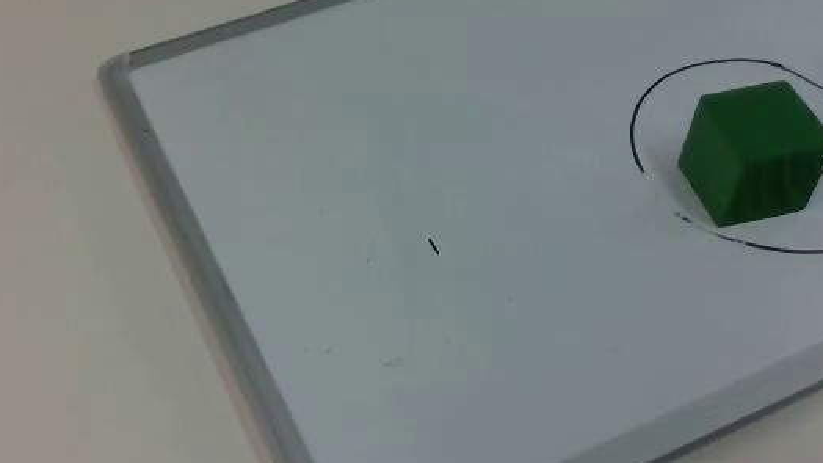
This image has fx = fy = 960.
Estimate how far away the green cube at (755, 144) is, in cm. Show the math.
True size ~ 6.7 cm
Endpoints: (744, 89), (769, 215)
Apparent size = sqrt((769 - 744)**2 + (215 - 89)**2) = 128 px
Distance from the camera = focal length * true size / apparent size = 960 * 6.7 / 128 = 50.2 cm
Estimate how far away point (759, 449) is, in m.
0.43
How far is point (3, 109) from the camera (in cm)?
60.2
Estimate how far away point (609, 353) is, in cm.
46.3
